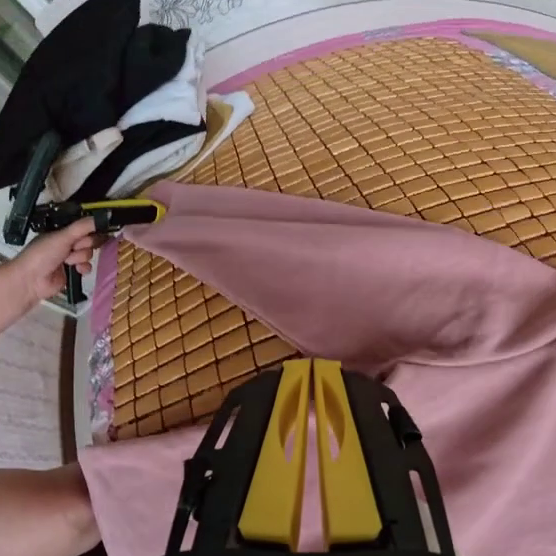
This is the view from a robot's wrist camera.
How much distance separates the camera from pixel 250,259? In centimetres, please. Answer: 33.5
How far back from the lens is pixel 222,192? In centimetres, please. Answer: 42.4
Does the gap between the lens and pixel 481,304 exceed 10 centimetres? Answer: yes
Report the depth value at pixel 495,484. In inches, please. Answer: 5.2
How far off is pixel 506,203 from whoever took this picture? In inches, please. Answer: 10.8
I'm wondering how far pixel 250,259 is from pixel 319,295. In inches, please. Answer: 3.9
